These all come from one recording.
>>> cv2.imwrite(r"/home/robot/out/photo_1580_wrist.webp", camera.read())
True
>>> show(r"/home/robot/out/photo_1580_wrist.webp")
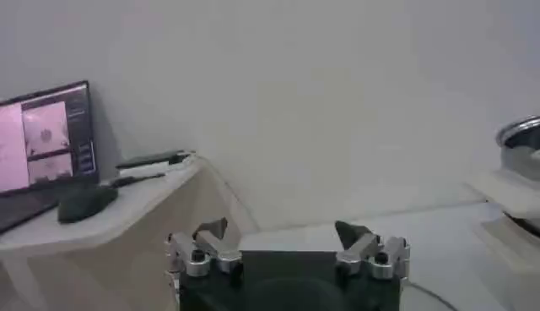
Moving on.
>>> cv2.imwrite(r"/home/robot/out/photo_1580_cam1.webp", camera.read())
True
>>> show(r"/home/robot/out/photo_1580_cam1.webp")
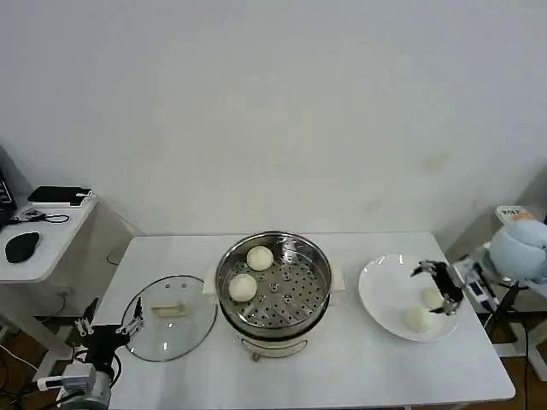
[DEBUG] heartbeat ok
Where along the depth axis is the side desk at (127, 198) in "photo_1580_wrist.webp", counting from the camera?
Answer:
49.0 centimetres
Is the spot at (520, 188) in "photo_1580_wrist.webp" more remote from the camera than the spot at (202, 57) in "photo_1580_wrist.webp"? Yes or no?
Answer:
no
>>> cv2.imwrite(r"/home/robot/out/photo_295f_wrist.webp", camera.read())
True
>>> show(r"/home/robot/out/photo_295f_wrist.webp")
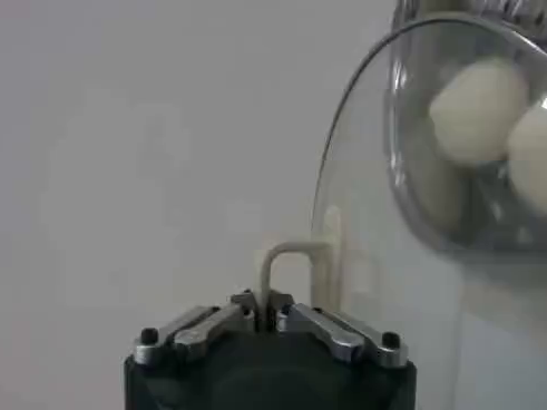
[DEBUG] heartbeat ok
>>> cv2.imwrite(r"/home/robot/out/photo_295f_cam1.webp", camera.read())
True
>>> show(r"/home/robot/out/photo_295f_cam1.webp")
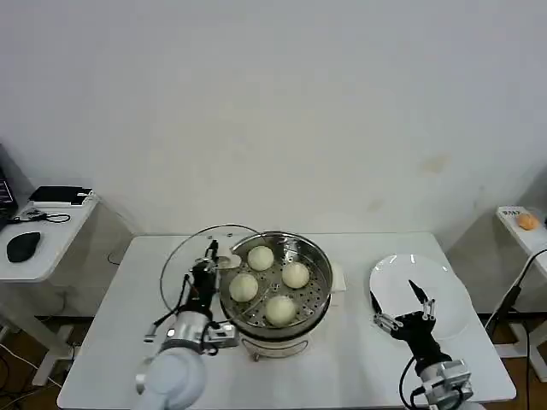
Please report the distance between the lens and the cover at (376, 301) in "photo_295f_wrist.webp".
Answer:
56.3 centimetres
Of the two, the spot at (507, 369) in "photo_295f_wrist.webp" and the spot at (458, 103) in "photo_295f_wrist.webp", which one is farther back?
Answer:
the spot at (507, 369) in "photo_295f_wrist.webp"
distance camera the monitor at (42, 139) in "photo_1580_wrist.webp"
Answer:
70.8 centimetres
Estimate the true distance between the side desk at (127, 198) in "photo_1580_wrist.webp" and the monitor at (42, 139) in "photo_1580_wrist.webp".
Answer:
41.3 centimetres
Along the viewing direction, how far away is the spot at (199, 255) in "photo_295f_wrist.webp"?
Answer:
54.9 centimetres
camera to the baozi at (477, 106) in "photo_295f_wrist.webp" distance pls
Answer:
26.5 centimetres
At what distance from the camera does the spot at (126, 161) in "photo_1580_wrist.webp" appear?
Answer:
71.9 centimetres
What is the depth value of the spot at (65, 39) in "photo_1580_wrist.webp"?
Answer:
70.1 centimetres
